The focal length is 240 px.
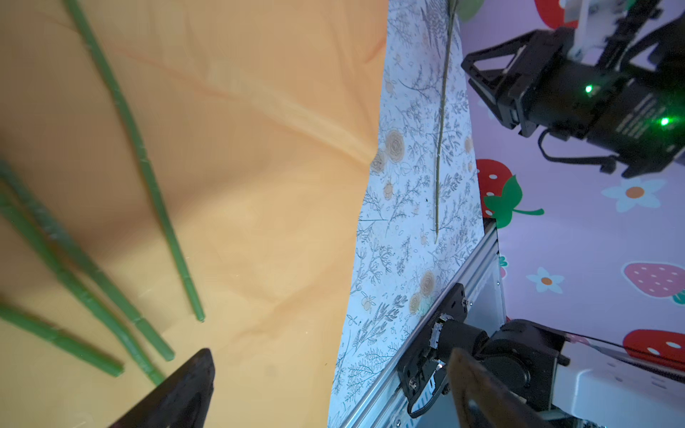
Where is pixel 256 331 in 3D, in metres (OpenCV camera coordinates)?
(-0.063, 0.083, 0.197)

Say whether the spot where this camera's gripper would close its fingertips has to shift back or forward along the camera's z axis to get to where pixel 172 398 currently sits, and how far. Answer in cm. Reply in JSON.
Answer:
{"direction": "back", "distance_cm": 2.5}

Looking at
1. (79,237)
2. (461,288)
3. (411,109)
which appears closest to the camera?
(79,237)

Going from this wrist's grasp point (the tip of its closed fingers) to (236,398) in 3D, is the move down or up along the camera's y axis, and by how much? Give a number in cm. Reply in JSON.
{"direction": "down", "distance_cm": 7.8}

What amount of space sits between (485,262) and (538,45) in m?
0.39

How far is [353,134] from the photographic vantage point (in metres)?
0.24

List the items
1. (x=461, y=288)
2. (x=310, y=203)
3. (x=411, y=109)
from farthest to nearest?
1. (x=461, y=288)
2. (x=411, y=109)
3. (x=310, y=203)

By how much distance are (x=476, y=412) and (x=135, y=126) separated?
211 millimetres

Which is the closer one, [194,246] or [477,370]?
[477,370]

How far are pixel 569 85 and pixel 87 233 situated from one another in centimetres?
39.7

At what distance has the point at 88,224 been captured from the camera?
0.13m

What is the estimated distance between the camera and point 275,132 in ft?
0.66

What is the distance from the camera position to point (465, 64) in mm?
304

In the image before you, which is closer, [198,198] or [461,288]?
[198,198]

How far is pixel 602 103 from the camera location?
0.21 metres

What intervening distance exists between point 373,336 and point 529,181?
433 millimetres

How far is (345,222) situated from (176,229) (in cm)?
14.8

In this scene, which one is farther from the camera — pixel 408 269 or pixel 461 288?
pixel 461 288

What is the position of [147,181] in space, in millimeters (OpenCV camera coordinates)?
(-115, -25, 148)

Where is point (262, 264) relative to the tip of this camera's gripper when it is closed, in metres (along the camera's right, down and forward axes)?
(-0.058, -0.019, 0.104)

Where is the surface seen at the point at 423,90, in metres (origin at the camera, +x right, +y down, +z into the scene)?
(0.130, -0.180, 0.343)

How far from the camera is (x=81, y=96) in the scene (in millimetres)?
130

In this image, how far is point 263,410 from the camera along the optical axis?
203 mm

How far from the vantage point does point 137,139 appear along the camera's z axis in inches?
5.67

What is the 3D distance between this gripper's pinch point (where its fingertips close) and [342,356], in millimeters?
190

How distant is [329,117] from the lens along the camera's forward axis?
0.23m

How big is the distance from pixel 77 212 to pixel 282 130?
5.50 inches
